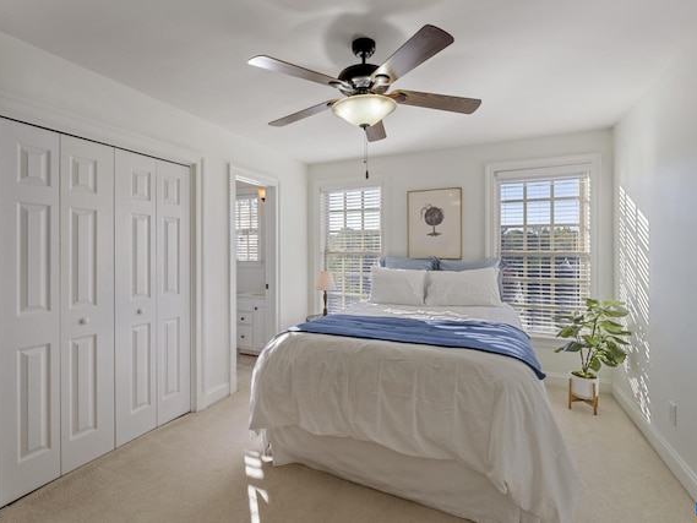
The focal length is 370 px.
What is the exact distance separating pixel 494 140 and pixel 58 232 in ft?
12.8

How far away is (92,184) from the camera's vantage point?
2.45 meters

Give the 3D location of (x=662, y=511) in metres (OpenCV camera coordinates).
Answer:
(1.67, 1.33, 1.95)

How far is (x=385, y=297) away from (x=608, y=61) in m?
2.53

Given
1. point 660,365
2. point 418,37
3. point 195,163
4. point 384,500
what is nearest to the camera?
point 418,37

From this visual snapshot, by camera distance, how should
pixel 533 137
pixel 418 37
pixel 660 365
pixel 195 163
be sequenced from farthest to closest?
pixel 533 137, pixel 195 163, pixel 660 365, pixel 418 37

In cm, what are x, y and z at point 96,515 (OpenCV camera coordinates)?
(-134, 135, 194)

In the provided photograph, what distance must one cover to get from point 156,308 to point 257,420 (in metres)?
1.29

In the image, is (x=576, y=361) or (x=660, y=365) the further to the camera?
(x=576, y=361)

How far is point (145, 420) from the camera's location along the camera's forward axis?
2.81 metres

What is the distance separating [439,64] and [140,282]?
2.63m

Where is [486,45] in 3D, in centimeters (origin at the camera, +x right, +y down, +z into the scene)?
(81, -126, 214)

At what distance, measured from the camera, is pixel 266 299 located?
4.50m

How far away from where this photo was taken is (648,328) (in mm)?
2748

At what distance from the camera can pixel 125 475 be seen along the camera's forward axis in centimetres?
228

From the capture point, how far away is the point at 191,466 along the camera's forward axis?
238 centimetres

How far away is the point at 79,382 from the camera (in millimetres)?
2372

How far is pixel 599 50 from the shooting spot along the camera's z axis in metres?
2.22

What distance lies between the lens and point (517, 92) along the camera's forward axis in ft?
9.11

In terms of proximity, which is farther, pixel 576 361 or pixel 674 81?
pixel 576 361

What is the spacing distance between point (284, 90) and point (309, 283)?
2.83m

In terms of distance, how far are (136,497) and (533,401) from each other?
7.32 feet
